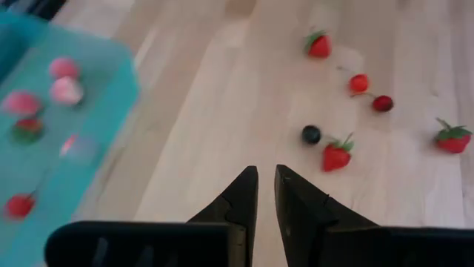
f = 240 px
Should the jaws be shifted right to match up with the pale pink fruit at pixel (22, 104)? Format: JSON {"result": false}
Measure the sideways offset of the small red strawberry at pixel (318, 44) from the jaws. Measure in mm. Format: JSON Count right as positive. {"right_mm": 105}
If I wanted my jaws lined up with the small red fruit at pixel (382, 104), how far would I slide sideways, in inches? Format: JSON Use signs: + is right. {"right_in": 7.4}
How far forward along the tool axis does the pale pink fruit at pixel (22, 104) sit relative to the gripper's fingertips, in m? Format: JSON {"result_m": 0.187}
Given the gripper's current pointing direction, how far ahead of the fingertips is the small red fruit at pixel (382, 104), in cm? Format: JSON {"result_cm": 22.9}
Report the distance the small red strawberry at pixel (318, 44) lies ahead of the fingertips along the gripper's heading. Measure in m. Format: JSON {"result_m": 0.277}
